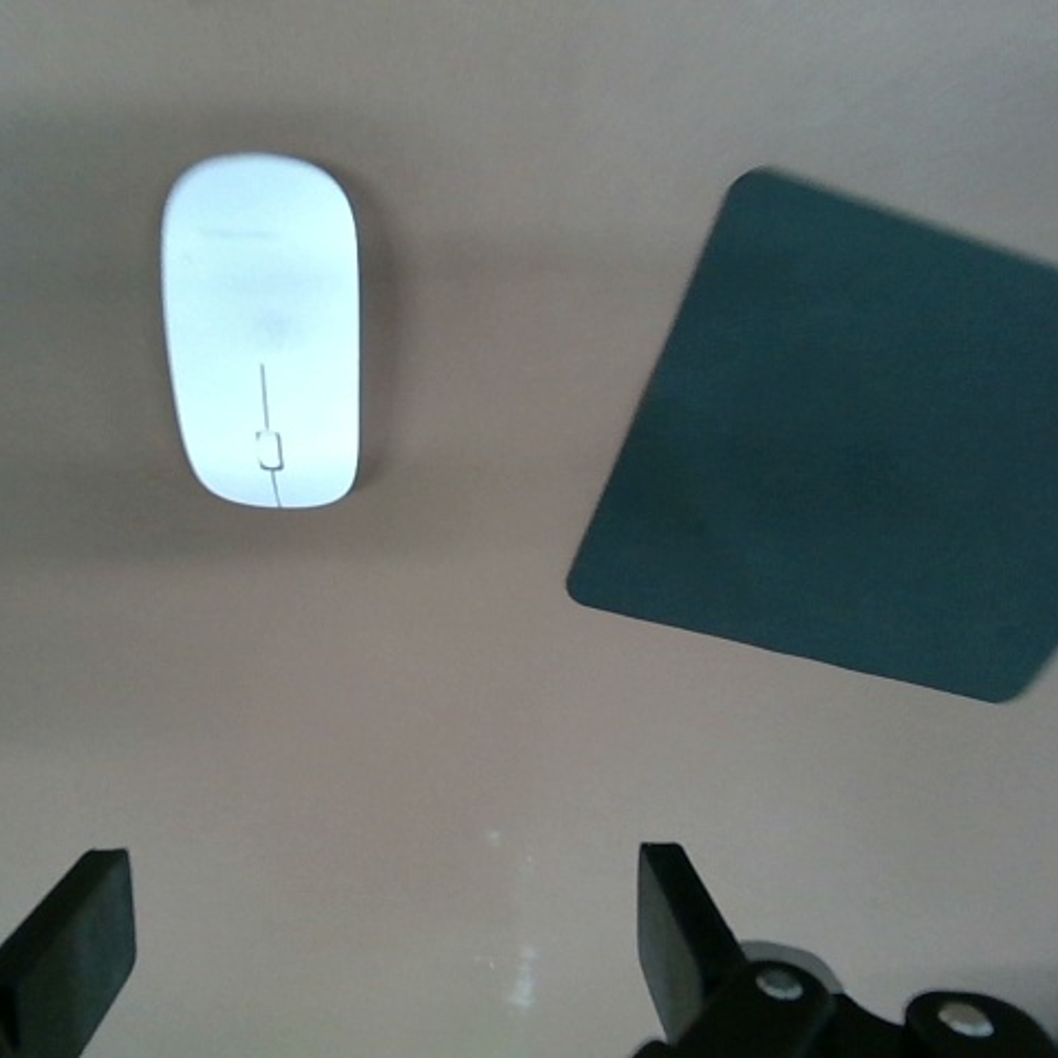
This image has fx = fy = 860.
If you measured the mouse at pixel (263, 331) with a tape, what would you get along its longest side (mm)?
That's around 111mm.
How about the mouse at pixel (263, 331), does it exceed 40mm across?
yes
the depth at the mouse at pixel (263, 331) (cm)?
25.8cm, roughly.
